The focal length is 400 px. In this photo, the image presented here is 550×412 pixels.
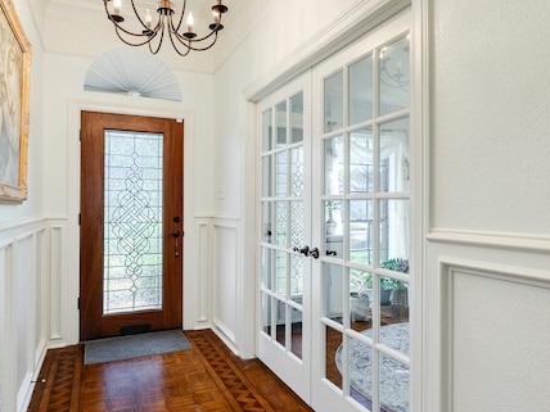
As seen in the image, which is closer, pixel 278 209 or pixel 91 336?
pixel 278 209

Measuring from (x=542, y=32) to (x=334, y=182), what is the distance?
1114mm

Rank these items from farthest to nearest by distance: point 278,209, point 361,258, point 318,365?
point 278,209 > point 318,365 > point 361,258

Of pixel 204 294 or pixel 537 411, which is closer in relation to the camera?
pixel 537 411

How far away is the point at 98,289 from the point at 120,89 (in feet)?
5.88

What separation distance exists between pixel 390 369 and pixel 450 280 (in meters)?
0.60

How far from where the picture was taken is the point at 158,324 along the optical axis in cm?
352

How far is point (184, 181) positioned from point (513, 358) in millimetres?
2949

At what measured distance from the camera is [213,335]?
3.43 metres

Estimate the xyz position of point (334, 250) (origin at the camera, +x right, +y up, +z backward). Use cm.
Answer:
(30, -23, -202)

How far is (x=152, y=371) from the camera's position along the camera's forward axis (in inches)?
107

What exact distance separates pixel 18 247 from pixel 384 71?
200 centimetres

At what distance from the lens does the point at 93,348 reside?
3132 millimetres

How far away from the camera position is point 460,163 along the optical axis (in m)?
1.25

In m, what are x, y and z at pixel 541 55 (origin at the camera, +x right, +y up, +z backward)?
(0.69, 0.39, -1.02)

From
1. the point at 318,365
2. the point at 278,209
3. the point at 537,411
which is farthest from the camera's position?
the point at 278,209

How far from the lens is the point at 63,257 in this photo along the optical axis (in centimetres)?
318

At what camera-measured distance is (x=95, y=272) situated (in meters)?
3.31

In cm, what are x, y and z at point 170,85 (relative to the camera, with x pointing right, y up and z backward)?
(-95, 109, -357)

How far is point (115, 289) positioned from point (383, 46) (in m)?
2.87

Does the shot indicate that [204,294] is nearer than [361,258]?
No

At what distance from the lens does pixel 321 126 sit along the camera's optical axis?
2.10m

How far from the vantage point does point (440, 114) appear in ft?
4.32
